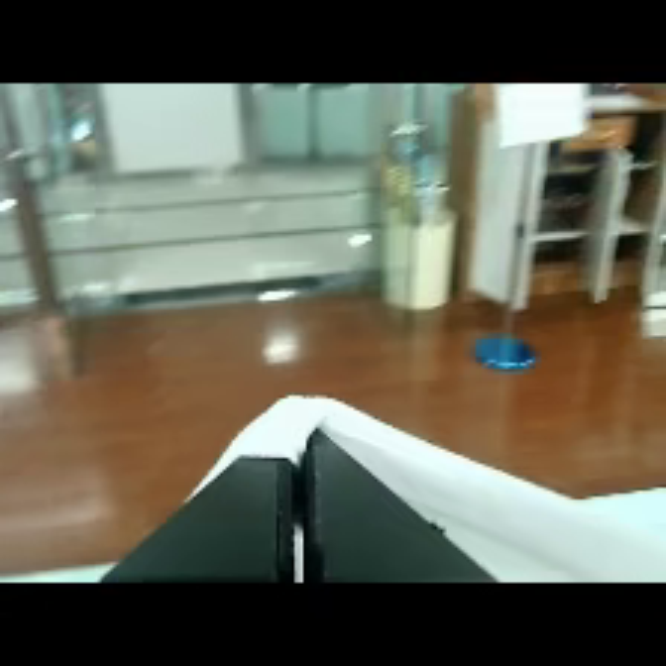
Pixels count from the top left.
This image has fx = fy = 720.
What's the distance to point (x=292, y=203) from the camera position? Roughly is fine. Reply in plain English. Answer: 2.8 meters or so.
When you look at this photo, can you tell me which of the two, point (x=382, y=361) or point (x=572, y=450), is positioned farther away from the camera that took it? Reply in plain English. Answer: The more distant is point (x=382, y=361).
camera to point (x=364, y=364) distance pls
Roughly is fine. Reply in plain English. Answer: It's 2.6 meters away.
